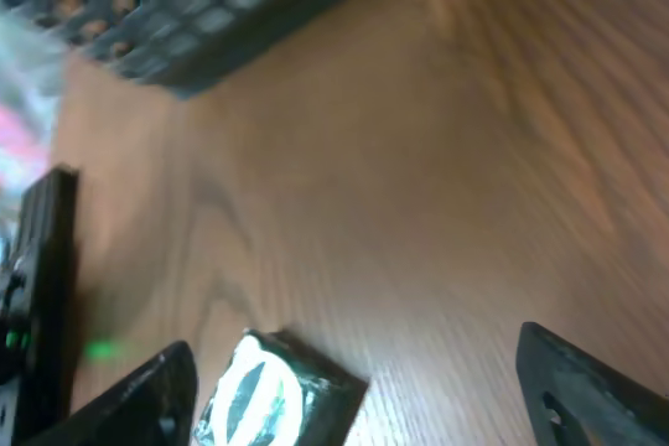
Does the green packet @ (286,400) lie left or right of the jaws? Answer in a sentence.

The green packet @ (286,400) lies to the gripper's left.

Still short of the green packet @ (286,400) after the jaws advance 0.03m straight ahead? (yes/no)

yes

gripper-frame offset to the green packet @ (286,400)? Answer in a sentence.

Using the gripper's own axes, the move from the fingertips to the green packet @ (286,400) is 0.028m left, 0.087m down and 0.067m forward.

